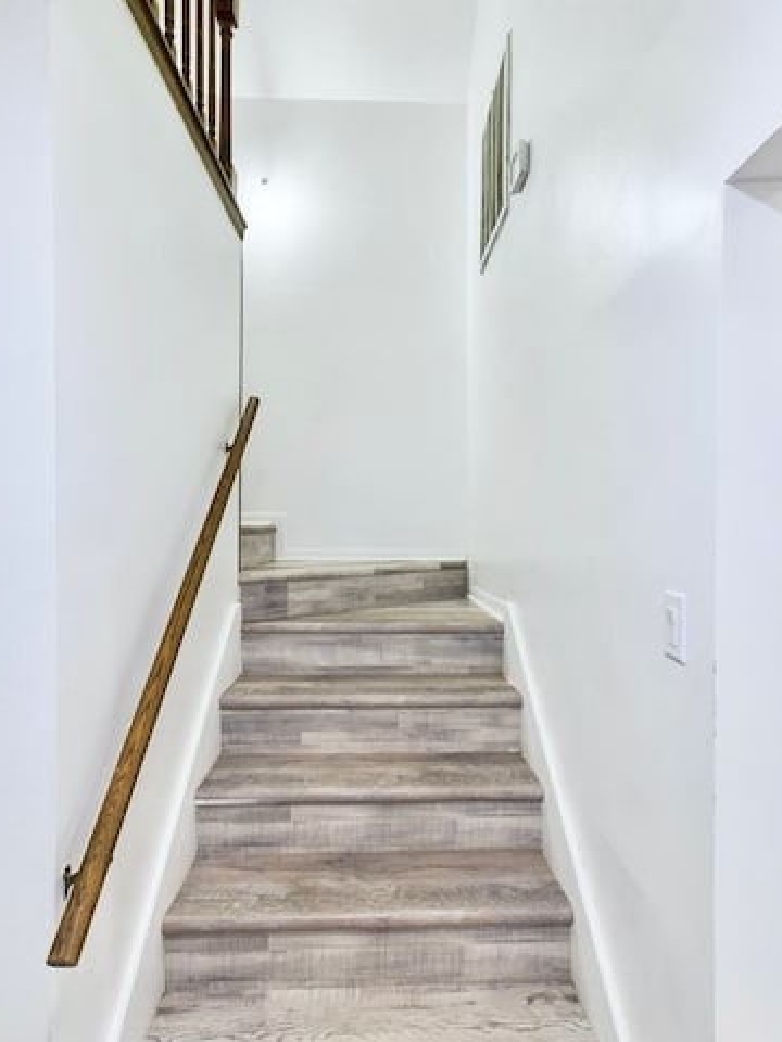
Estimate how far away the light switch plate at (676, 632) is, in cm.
119.4
